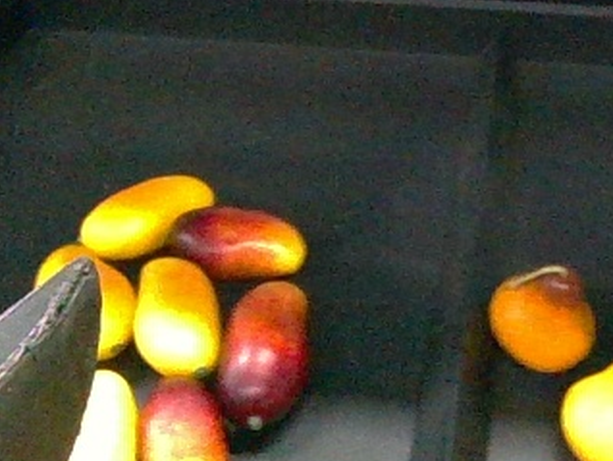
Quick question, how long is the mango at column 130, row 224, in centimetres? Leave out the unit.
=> 12
